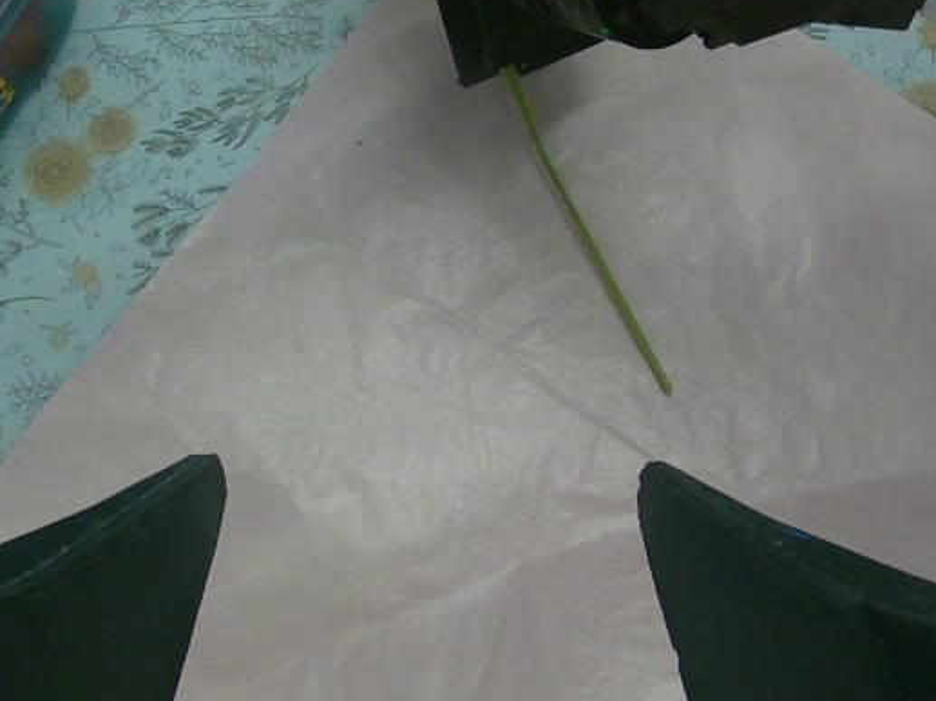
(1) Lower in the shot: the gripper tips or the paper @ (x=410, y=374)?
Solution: In the shot, the gripper tips appear lower than the paper @ (x=410, y=374).
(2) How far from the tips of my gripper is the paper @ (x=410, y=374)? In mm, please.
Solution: Estimated at 267 millimetres.
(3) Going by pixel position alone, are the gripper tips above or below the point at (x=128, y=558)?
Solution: The gripper tips appear above the point at (x=128, y=558) in the 2D image.
